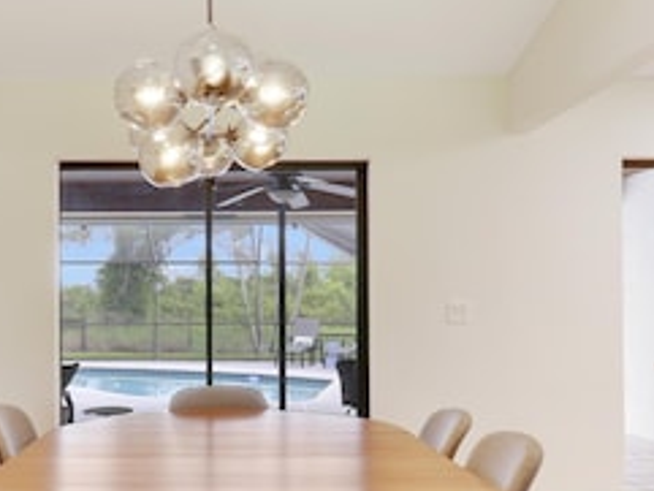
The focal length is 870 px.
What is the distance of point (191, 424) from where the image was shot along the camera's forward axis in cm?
294

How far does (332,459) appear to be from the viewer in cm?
225

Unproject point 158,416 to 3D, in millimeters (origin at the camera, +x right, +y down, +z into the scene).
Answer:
(-625, 632, 3133)

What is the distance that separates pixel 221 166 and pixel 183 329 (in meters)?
2.58

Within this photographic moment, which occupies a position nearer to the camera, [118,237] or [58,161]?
[58,161]

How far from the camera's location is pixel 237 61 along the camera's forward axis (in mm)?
2478

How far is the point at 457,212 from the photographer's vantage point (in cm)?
505

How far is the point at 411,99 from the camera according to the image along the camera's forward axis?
507cm

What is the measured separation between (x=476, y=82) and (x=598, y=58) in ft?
3.78

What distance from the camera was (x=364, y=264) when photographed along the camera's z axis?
5000 mm

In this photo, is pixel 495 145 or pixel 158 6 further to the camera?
pixel 495 145

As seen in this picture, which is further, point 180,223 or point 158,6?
point 180,223

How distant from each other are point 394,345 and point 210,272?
113cm

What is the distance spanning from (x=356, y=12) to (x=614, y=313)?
2.15m

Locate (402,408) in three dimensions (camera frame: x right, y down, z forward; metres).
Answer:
(0.40, 0.91, 4.89)

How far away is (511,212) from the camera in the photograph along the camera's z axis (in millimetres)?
5074

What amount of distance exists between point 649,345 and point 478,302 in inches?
151

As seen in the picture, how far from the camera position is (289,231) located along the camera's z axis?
528 centimetres

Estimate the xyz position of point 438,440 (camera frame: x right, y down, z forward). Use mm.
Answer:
(339, 625, 2820)

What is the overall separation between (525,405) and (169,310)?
84.3 inches

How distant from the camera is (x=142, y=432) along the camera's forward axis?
268cm
